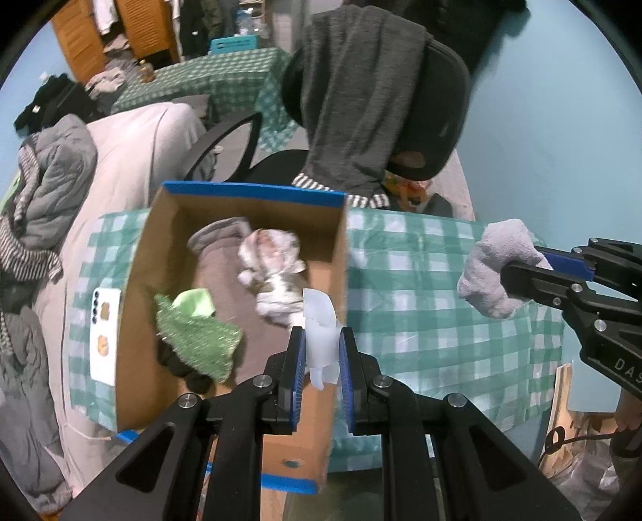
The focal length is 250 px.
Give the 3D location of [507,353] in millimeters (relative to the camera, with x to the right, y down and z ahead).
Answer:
(327, 145, 318)

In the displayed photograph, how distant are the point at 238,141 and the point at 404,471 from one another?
1587 mm

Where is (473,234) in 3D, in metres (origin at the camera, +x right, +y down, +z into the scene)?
(0.278, -0.065, 0.380)

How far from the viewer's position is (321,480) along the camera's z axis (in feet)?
0.556

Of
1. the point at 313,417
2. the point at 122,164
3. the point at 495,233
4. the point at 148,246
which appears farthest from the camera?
the point at 122,164

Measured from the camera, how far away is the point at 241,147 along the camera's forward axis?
4.192 ft

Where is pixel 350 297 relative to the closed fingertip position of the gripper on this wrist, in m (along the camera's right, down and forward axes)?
(0.043, 0.002, 0.201)

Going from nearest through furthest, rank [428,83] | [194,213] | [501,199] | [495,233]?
[495,233] < [194,213] < [428,83] < [501,199]

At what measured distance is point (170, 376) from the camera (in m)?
0.275

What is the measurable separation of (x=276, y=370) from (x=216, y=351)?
0.562 ft

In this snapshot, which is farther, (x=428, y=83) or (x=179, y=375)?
(x=428, y=83)

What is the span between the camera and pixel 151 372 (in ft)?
0.797

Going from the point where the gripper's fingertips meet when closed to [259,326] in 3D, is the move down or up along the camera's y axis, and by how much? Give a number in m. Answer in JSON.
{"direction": "down", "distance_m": 0.028}

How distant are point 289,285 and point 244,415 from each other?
0.650ft

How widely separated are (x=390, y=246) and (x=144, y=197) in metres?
0.857

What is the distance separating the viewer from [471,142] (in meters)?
0.717

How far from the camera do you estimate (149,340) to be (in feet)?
0.806

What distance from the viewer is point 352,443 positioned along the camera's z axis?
0.890ft

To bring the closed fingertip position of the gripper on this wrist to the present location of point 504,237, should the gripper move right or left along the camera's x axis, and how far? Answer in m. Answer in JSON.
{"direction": "right", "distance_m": 0.101}

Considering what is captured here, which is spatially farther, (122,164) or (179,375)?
(122,164)

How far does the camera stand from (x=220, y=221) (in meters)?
0.271

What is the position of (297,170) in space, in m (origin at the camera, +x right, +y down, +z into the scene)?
(-0.063, -0.285, 0.659)

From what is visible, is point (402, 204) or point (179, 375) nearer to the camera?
point (179, 375)

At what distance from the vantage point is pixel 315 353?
0.116 m

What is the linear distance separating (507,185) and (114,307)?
982mm

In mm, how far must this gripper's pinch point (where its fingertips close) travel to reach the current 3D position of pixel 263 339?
150

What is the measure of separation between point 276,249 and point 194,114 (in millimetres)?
1128
